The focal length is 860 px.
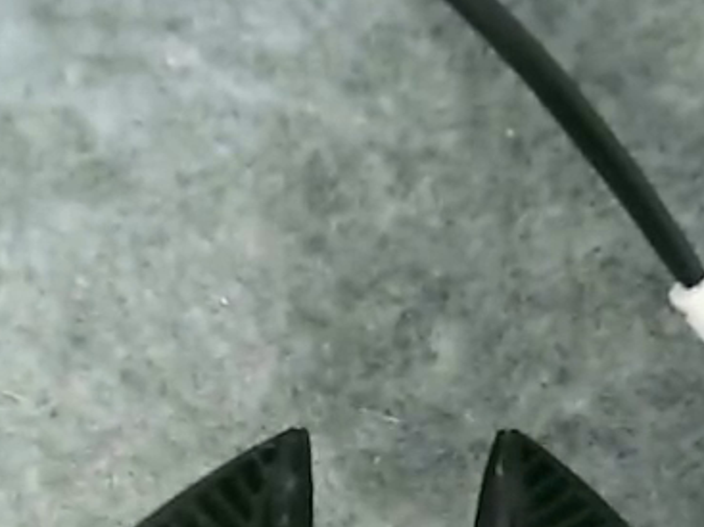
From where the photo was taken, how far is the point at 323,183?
11.9cm

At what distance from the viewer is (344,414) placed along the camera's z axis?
12.8 centimetres

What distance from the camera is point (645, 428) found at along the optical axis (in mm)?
126

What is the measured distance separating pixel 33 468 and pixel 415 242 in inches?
2.66

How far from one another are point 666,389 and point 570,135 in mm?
41

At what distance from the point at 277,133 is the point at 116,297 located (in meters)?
0.033

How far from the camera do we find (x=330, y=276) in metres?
0.122

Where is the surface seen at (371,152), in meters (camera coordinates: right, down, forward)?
(0.003, -0.015, 0.118)

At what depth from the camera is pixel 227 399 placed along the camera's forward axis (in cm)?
12.8

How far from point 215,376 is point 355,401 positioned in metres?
0.021

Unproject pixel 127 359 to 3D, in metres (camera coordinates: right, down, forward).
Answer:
(-0.033, 0.014, 0.127)

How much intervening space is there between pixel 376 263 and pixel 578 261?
2.8cm

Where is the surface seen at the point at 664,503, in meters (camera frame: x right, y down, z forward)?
(0.048, 0.037, 0.129)

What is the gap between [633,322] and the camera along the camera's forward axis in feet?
0.402

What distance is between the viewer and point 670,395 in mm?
125

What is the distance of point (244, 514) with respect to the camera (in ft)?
0.349

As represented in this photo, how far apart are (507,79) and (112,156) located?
5.4 centimetres

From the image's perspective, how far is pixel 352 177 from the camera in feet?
0.390
